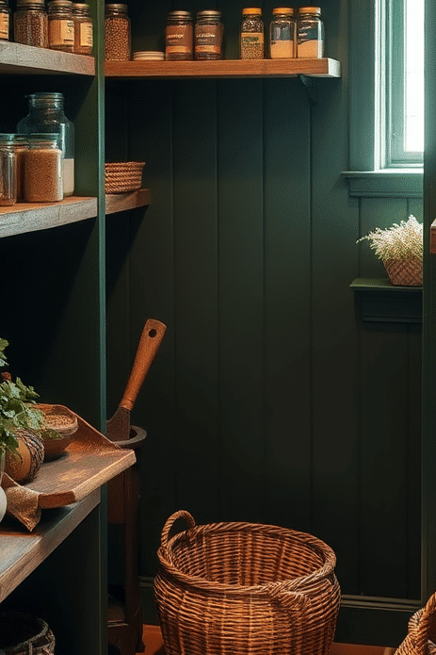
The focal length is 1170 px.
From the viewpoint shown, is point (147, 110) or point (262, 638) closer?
point (262, 638)

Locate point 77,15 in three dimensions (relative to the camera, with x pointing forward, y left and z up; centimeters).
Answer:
(261, 32, 71)

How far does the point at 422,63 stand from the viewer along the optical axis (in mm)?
3108

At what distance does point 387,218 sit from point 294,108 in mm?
394

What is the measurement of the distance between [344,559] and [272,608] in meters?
0.62

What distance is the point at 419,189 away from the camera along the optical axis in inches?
122

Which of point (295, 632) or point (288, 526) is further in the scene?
point (288, 526)

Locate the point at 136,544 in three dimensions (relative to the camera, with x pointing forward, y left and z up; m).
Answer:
(3.07, 0.21, -0.55)

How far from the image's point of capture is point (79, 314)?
9.03ft

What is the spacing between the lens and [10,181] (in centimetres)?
234

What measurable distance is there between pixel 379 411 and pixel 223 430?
0.45 metres

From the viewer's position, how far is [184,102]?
324cm

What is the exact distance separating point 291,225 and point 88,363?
779 mm

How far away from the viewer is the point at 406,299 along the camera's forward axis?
3.15 metres

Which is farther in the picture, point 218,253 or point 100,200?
point 218,253

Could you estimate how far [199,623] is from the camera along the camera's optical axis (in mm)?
2765

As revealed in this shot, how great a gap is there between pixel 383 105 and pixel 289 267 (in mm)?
520

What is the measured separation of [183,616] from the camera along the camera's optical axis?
279cm

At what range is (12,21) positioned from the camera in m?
2.66

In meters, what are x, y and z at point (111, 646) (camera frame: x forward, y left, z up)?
(3.06, 0.27, -0.81)

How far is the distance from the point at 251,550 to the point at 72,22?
4.74 ft
